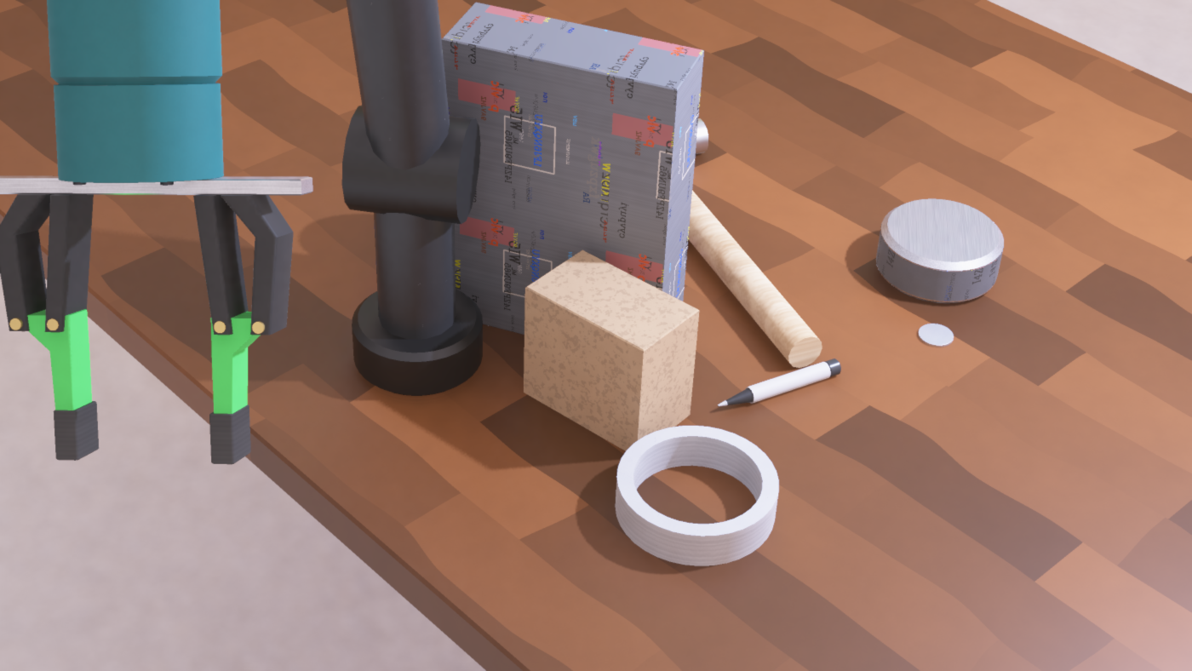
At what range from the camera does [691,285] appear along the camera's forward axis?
124.2cm

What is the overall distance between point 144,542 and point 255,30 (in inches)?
30.80

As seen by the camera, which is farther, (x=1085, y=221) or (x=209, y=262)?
(x=1085, y=221)

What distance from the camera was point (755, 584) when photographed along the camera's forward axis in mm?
1019

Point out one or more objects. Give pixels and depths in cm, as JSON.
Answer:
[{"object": "pen", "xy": [786, 382], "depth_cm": 114.8}, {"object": "can", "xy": [939, 250], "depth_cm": 122.5}]

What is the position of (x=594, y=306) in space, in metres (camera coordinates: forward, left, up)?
(1.080, 0.001, 0.018)

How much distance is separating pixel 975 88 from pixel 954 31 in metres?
0.097

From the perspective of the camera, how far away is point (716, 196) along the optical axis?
1332 mm

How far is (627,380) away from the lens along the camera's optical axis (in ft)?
3.510

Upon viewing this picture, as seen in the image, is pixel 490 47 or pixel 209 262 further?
pixel 490 47

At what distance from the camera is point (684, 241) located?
1.153 meters

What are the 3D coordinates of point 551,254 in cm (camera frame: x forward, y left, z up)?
(114.3, 2.8, 5.2)

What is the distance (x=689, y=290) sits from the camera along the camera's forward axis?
4.060 feet

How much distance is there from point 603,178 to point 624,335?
10.3cm

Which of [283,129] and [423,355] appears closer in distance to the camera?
[423,355]

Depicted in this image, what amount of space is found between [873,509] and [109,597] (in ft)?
3.863

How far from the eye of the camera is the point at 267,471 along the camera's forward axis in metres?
1.112

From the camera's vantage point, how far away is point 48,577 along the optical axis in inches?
79.32
